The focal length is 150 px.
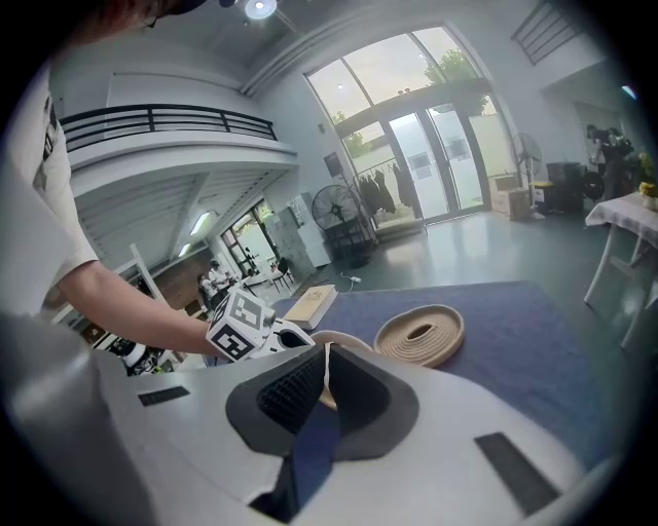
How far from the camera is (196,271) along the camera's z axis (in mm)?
4662

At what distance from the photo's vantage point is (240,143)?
177.4 centimetres

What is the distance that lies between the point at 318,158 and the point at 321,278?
2515 mm

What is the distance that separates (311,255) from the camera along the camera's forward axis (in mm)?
3582

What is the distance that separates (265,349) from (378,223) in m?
3.527

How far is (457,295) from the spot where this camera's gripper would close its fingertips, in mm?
460

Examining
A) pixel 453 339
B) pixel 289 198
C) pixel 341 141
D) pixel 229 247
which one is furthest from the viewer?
pixel 229 247

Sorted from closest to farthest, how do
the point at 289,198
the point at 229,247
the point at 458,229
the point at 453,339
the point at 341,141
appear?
the point at 453,339 < the point at 458,229 < the point at 341,141 < the point at 289,198 < the point at 229,247

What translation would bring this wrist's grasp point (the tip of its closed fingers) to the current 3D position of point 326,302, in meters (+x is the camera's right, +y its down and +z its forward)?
(-0.008, 0.095, 0.512)

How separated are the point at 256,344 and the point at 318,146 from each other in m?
3.633

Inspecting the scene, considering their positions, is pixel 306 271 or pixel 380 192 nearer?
pixel 380 192

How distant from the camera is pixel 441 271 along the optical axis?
5.405ft

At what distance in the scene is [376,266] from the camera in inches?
96.62

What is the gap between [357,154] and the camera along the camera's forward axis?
281.9 centimetres

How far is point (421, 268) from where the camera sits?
6.225 feet

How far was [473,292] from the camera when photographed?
346 mm

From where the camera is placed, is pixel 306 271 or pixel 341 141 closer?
pixel 341 141

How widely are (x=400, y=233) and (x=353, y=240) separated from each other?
3.382 feet

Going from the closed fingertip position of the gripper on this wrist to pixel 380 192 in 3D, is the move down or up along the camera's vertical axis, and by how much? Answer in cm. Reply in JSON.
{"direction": "up", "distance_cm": 148.0}

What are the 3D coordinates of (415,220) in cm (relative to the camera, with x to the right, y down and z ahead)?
(177.3, -95.0, 289.9)

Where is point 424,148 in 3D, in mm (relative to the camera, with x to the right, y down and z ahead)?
(1845, -2317, 2332)

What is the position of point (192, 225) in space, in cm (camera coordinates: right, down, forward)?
(-338.0, -100.7, 302.3)

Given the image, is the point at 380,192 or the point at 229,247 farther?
the point at 229,247

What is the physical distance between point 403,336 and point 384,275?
1.881 meters

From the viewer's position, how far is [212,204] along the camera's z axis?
10.257 feet

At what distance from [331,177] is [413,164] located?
67.31 inches

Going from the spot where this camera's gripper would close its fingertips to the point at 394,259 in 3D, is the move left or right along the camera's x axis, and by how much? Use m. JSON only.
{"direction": "right", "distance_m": 1.051}
